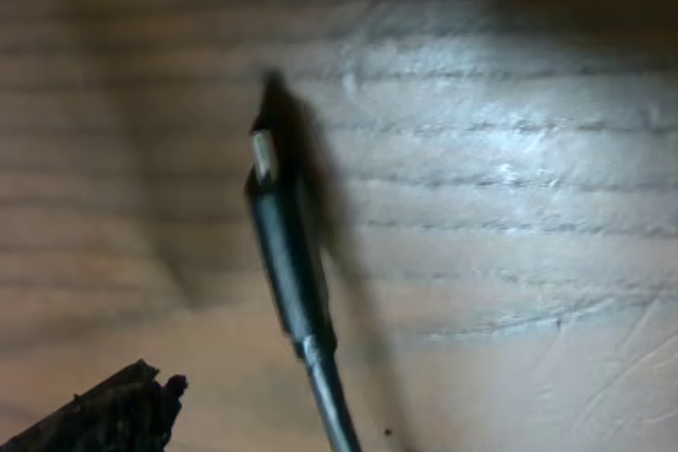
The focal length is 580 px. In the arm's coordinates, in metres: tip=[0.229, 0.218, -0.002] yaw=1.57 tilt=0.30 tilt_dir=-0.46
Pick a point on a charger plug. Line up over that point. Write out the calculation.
Charger plug: at (276, 228)
Where the gripper would land: (418, 348)
Gap right in the image ≈ -0.016 m
Gap up in the image ≈ 0.039 m
Image right, in the arm's axes = (cos(yaw), sin(yaw)) = (cos(1.57), sin(1.57)) = (0.001, 1.000)
Image up, in the arm's axes = (-sin(yaw), cos(yaw)) = (-1.000, 0.001)
Move = gap right × image right + gap up × image up = -0.016 × (0.001, 1.000) + 0.039 × (-1.000, 0.001) = (-0.039, -0.016) m
Target = tip + move = (0.229, 0.218) + (-0.039, -0.016) = (0.190, 0.202) m
Length of the move = √((-0.039)² + (-0.016)²) = 0.042 m
Lined up before the move (within 0.02 m)? 0.042 ≥ 0.02, so no
